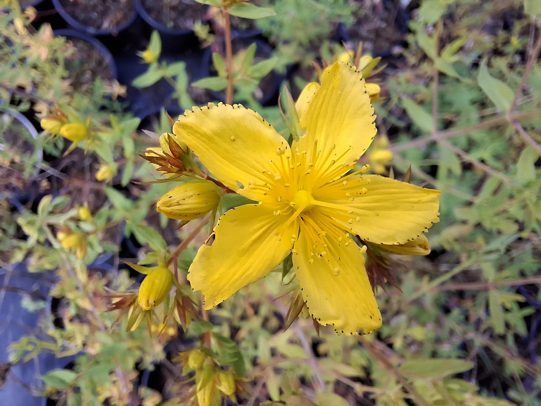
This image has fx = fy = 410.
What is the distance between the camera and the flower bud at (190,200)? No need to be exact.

The flower bud at (190,200) sits about 4cm away.

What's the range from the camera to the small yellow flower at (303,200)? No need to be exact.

Somewhere near 4cm.

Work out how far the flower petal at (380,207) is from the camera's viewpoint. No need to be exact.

Approximately 4cm.

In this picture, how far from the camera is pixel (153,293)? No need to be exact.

That's 4cm.

